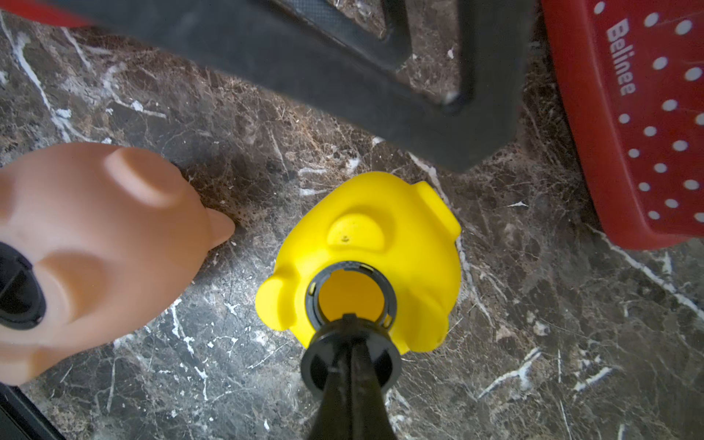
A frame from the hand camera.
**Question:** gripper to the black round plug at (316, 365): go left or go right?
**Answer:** left

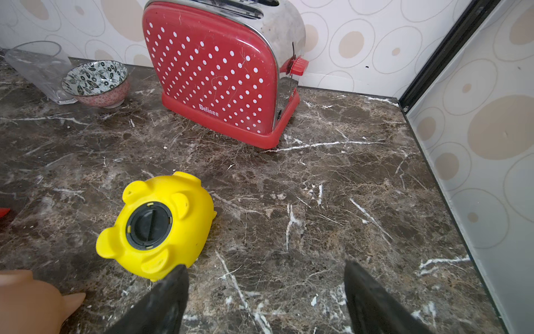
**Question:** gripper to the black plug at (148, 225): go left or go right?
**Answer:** left

